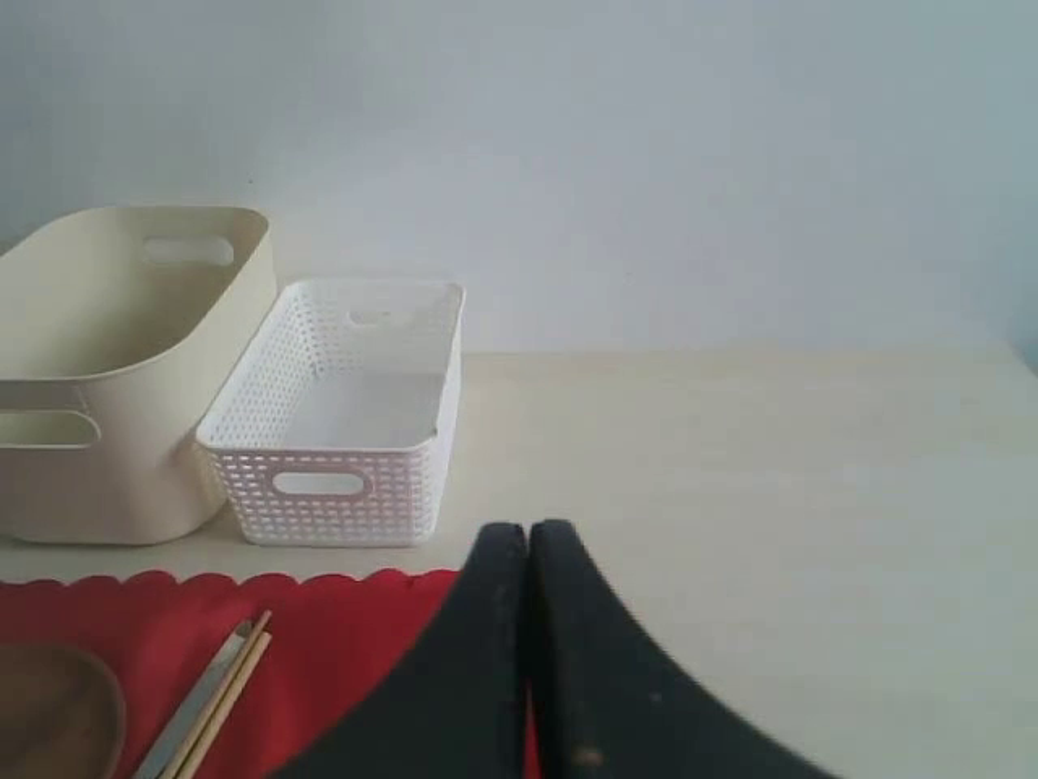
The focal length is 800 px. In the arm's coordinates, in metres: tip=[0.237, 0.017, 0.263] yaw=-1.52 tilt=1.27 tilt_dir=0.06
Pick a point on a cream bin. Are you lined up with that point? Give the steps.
Cream bin: at (114, 374)
Where the gripper would land if lowered straight down: below the image
Offset right in the image ≈ -0.223 m
Offset up in the image ≈ 0.273 m
Image right, in the arm's axes = (cos(yaw), sin(yaw)) = (cos(-1.52), sin(-1.52)) = (0.051, -0.999)
Image up, in the arm's axes = (-sin(yaw), cos(yaw)) = (0.999, 0.051)
Move = offset right · image right + offset up · image up = -0.223 · (0.051, -0.999) + 0.273 · (0.999, 0.051) = (0.261, 0.237) m
New position = tip + move = (0.237, 0.017) + (0.261, 0.237) = (0.498, 0.254) m
Distance to move = √(0.261² + 0.237²) = 0.353 m
Lined up (within 0.02 m)? 0.353 ≥ 0.02, so no
